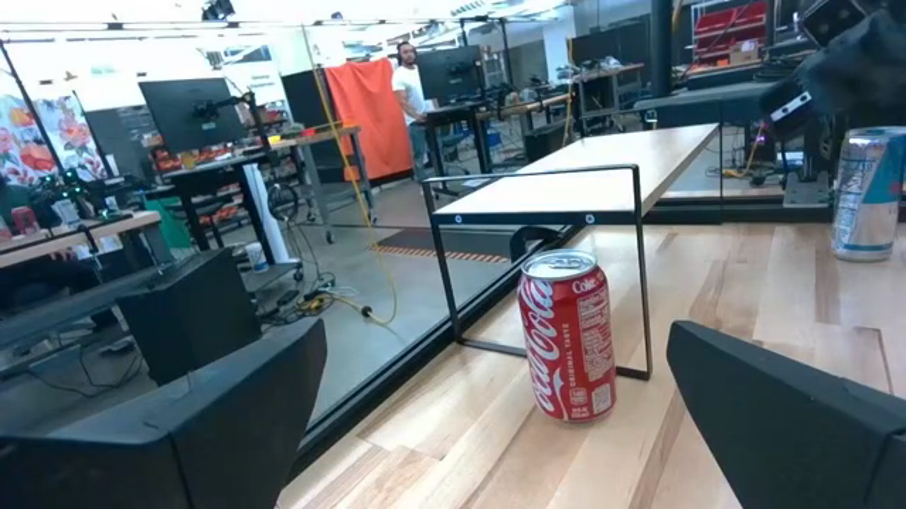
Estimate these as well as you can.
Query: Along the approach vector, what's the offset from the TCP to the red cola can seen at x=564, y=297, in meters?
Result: About 0.186 meters
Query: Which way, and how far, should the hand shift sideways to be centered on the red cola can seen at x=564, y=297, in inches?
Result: Right: 2.4 inches
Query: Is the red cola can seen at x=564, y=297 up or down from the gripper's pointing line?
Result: Down
